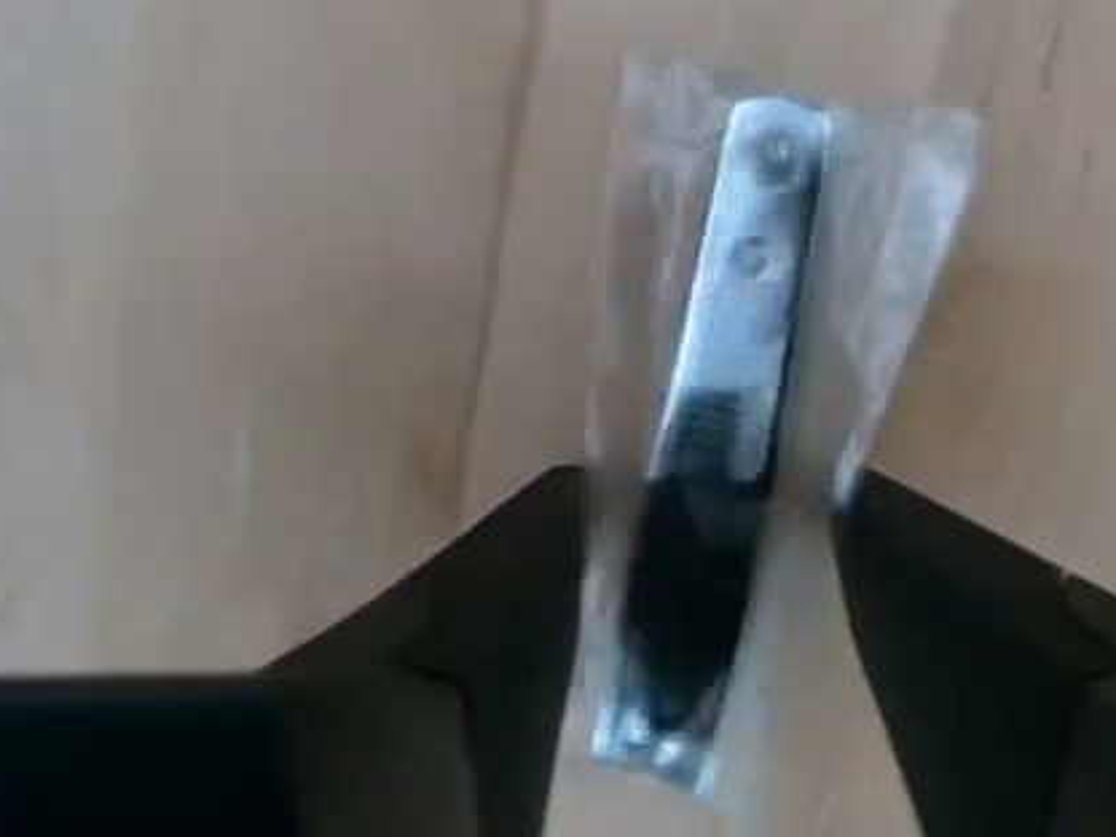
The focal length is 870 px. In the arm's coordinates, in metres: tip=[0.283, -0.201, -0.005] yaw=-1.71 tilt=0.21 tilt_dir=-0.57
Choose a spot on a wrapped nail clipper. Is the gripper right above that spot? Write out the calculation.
Wrapped nail clipper: at (728, 419)
Going straight down, the gripper lands at: (715, 513)
Gap right in the image ≈ -0.001 m
Gap up in the image ≈ 0.015 m
Image right, in the arm's axes = (cos(yaw), sin(yaw)) = (cos(-1.71), sin(-1.71)) = (-0.139, -0.990)
Image up, in the arm's axes = (-sin(yaw), cos(yaw)) = (0.990, -0.139)
Move = gap right * image right + gap up * image up = -0.001 * (-0.139, -0.990) + 0.015 * (0.990, -0.139) = (0.015, -0.001) m
Goal = tip + move = (0.283, -0.201) + (0.015, -0.001) = (0.298, -0.202) m
Distance to move = sqrt(0.015^2 + (-0.001)^2) = 0.015 m
Lined up (within 0.02 m)? 0.015 < 0.02, so yes
